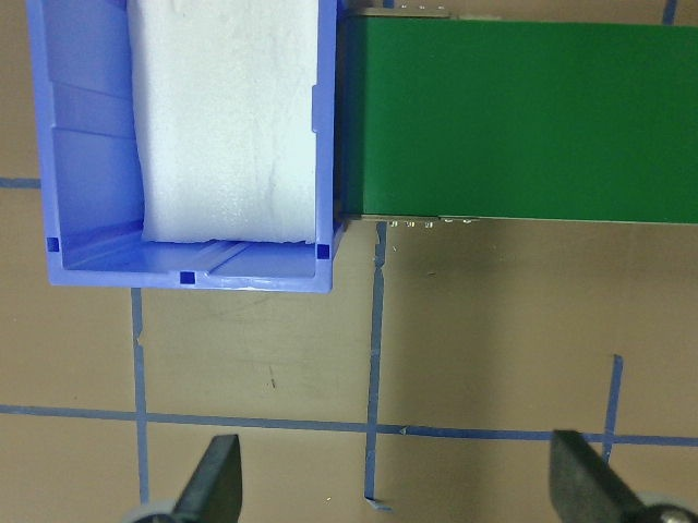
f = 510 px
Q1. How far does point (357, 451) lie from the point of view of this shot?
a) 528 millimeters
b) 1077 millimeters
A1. a

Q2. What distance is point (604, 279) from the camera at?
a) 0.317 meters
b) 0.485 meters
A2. b

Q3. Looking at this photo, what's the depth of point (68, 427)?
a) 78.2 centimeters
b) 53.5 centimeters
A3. b

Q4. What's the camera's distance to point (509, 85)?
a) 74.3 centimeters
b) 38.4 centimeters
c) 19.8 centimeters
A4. b

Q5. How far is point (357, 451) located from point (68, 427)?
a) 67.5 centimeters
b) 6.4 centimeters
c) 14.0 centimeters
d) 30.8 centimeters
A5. d

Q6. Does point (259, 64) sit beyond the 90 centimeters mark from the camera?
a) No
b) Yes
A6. a

